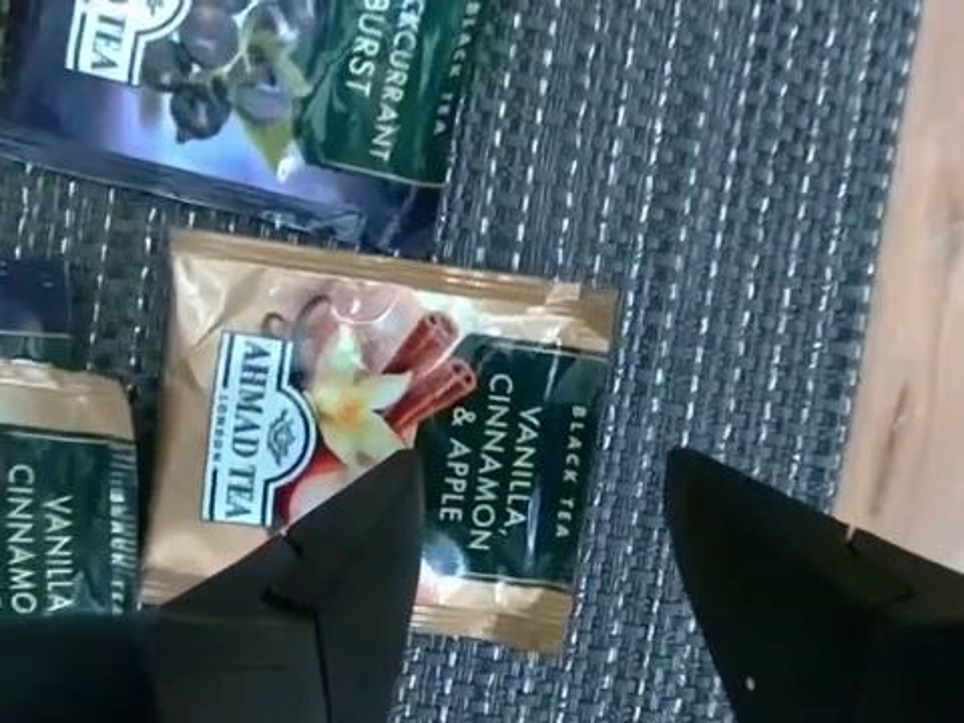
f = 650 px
Along the camera's axes (x forward, y left, z up), how many m is the tan sachet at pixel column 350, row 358 from the gripper's fingertips in x, in y, and in z? Make each value positive if it lies on that axis's positive side of the fingertips.
=> (0.006, 0.036, 0.019)
Describe the dark tea packet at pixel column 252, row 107's position with the gripper's fingertips as the reference point: three values x, y, z in m, camera axes x forward, y left, z up.
=> (0.006, 0.053, 0.064)
